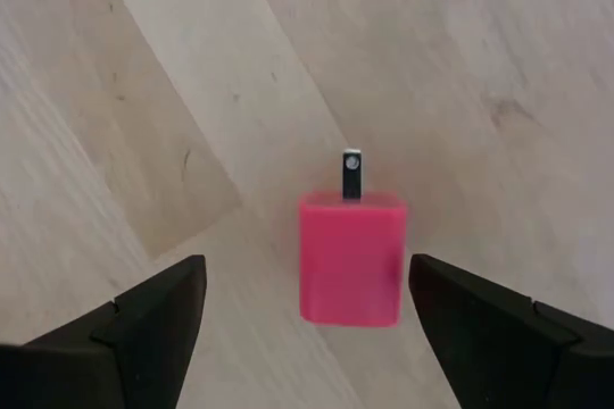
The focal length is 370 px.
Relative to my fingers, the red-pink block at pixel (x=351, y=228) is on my right.
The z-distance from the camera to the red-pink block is 10.8 centimeters.
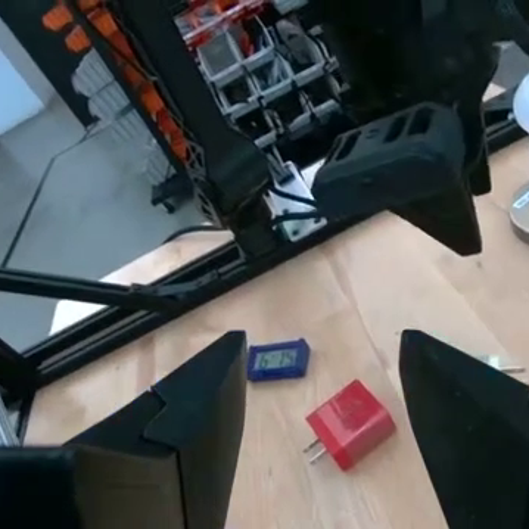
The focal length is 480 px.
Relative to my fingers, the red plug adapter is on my right.
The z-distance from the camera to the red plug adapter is 37.0 centimeters.
